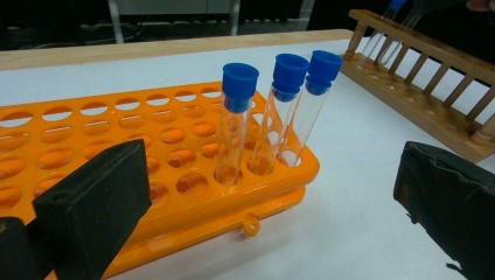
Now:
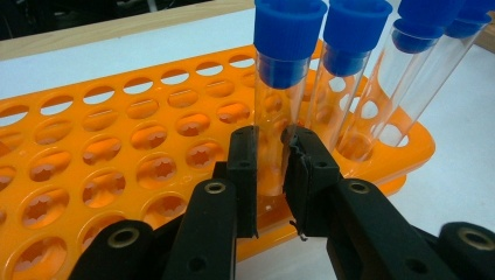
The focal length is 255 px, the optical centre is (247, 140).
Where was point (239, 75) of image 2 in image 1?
[182, 107]
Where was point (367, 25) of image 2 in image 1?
[244, 84]
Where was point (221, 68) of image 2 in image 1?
[167, 100]
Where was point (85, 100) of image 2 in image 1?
[44, 117]
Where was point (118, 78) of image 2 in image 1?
[77, 101]
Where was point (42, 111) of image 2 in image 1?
[2, 123]
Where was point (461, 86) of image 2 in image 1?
[362, 128]
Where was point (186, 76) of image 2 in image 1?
[137, 104]
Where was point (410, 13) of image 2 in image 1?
[278, 78]
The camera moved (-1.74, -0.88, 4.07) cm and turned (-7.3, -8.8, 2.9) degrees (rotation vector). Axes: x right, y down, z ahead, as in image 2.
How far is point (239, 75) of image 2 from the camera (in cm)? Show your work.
Match in image 1: (182, 107)
Lens distortion: small
With the camera's turn undone = (182, 107) rotated by (7.3, 8.8, -2.9) degrees = (219, 77)
Shift in x = 219 - 239 = -20 px
Pixels from centre = 219 - 247 = -28 px
Depth = (focal length × move right - pixels from centre × move ahead) / shift = (255 × (-1.74) - (-28) × 4.07) / (-20) = (-443.7 - (-113.96)) / (-20) = -329.74 / (-20) = 16.5 cm
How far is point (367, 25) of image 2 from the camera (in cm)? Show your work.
Match in image 1: (244, 84)
Lens distortion: small
With the camera's turn undone = (244, 84) rotated by (7.3, 8.8, -2.9) degrees = (280, 47)
Shift in x = 280 - 367 = -87 px
Pixels from centre = 280 - 247 = 33 px
Depth = (focal length × move right - pixels from centre × move ahead) / shift = (255 × (-1.74) - 33 × 4.07) / (-87) = (-443.7 - 134.31) / (-87) = -578.01 / (-87) = 6.6 cm
